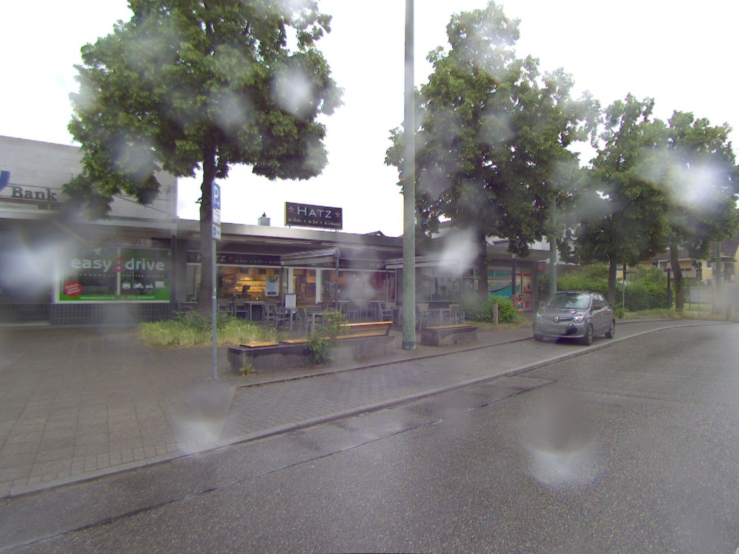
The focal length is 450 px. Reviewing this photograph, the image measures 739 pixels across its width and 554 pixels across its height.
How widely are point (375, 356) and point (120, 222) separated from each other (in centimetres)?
1178

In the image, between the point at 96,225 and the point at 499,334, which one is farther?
the point at 96,225

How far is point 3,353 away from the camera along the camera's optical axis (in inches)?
386

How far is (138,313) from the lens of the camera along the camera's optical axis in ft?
59.2

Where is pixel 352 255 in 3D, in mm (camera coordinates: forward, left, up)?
(23011, 844, 1033)

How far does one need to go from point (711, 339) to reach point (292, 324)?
1271 cm

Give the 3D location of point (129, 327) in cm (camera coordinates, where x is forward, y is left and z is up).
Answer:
(1546, 806, -162)

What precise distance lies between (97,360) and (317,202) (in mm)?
13100

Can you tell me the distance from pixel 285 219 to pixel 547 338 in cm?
1192

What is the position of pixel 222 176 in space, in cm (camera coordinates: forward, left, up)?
(1588, 508, 334)

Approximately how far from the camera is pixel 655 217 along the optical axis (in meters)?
22.7

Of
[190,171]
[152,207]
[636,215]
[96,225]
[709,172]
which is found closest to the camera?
[190,171]

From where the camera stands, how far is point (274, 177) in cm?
1677

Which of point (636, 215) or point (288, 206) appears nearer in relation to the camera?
point (288, 206)

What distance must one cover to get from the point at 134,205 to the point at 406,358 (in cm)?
1334

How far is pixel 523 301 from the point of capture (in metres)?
29.5

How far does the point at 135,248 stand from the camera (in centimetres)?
2124

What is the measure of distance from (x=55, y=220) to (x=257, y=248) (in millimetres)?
7393

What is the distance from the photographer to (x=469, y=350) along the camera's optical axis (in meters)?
11.3

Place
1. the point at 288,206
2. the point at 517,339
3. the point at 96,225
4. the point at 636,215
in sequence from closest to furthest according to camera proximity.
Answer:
the point at 517,339, the point at 96,225, the point at 288,206, the point at 636,215

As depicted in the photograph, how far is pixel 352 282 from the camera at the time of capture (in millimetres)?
28568

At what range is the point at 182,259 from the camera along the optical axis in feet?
61.8

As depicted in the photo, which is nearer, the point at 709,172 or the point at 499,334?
the point at 499,334
